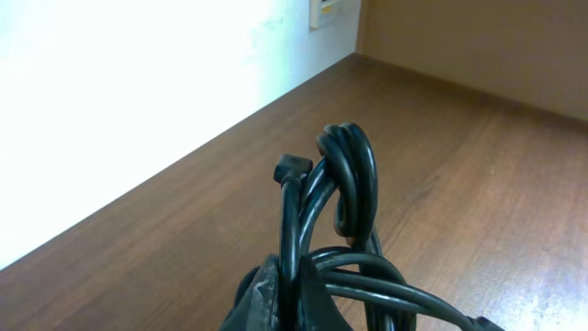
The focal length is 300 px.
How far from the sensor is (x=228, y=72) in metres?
0.604

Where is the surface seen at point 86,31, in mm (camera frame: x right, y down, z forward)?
(-277, -179, 393)

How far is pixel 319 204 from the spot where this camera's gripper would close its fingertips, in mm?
25

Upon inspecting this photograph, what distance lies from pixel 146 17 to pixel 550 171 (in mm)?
752

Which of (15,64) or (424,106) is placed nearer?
(15,64)

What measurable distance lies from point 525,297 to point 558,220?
0.565ft

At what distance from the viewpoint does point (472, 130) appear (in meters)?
0.656

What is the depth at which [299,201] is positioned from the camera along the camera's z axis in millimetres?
104

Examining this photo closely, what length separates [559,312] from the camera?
1.245ft

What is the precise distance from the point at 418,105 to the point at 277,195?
43.9 cm

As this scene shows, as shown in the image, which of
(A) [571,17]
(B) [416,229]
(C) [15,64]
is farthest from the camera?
(A) [571,17]

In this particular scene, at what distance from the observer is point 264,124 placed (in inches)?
26.97

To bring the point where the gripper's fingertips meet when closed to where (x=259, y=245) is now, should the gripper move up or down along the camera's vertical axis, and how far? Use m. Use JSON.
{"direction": "down", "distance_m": 0.089}

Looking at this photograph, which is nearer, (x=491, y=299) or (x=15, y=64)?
(x=15, y=64)

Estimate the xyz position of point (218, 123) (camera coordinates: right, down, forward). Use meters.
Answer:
(-0.165, -0.092, 0.645)

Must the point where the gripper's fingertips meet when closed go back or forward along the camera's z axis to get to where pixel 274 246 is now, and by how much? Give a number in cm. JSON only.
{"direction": "forward", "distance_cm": 36.3}

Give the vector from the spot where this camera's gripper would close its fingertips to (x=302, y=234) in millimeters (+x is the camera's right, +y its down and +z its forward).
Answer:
(4, -11, 3)

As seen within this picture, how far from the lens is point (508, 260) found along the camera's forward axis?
0.432 meters

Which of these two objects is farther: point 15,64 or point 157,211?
point 157,211

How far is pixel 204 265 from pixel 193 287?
1.35 inches

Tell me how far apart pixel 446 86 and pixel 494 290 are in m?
0.561

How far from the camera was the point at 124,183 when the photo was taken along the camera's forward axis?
534mm

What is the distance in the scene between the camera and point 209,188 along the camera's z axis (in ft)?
1.801

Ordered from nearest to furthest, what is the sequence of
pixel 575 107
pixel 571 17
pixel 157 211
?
pixel 157 211
pixel 571 17
pixel 575 107

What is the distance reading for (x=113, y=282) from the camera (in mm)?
422

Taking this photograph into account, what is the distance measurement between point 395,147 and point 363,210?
542mm

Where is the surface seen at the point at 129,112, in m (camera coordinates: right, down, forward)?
(-0.270, -0.087, 0.484)
